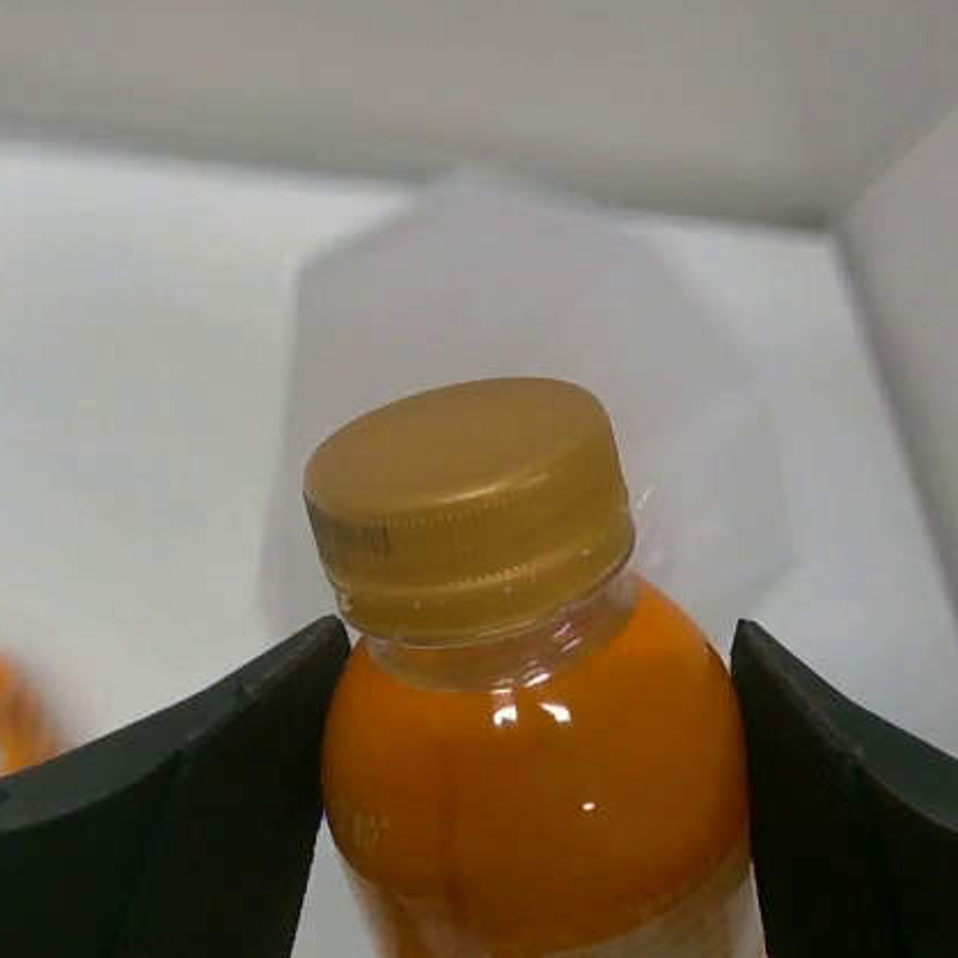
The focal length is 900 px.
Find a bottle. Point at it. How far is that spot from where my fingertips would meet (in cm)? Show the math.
Where the fingertips would meet: pixel (536, 636), depth ≈ 14.9 cm
Bottle: pixel (530, 780), depth ≈ 10.8 cm
Forward = object depth − fingertip depth = 10.8 − 14.9 = -4.1 cm
Right of the fingertips ≈ 0.1 cm
Down from the fingertips ≈ 1.3 cm
Straight-line distance = √(forward² + right² + down²) = √((-4.1)² + 0.1² + 1.3²) = 4.3 cm
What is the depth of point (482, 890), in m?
0.11
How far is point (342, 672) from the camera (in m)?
0.13
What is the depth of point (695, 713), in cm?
11.8
